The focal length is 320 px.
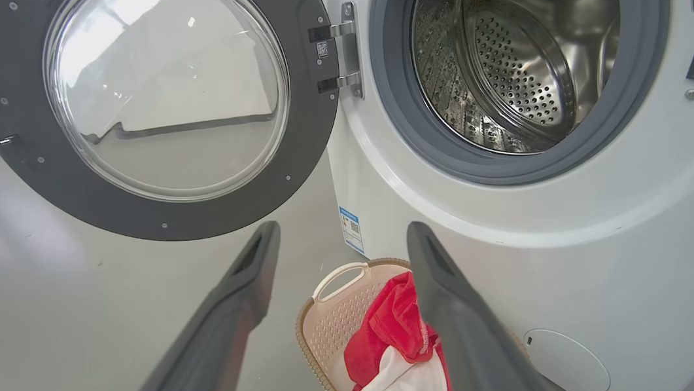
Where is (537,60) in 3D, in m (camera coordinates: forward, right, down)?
(0.672, 0.390, -0.277)

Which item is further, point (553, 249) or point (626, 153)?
point (553, 249)

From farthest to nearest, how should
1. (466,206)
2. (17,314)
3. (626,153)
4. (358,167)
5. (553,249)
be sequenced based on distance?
(17,314) > (358,167) > (466,206) > (553,249) > (626,153)

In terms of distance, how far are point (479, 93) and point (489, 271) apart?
0.462 m

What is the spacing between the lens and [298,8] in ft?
1.495

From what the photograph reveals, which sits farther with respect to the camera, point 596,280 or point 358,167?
point 358,167

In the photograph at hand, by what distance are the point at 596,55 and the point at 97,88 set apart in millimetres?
797

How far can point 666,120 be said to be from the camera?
279 mm

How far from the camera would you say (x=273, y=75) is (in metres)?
0.473

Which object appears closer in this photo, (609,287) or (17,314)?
(609,287)

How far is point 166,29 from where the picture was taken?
393 millimetres

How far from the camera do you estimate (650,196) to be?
0.989 ft

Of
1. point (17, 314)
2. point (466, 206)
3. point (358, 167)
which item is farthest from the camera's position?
point (17, 314)

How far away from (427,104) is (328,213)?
537 mm

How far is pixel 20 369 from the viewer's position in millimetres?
657

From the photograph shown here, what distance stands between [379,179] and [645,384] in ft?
1.476

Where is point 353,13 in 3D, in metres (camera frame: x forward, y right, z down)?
(0.492, 0.008, -0.277)

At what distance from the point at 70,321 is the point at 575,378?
1080 mm

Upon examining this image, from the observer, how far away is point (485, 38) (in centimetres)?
73.2

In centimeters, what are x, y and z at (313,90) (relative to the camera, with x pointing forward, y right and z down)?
(51.4, -5.5, -16.7)

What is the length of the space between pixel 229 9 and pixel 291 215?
696 mm

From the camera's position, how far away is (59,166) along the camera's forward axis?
1.314 ft

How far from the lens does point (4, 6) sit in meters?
0.318
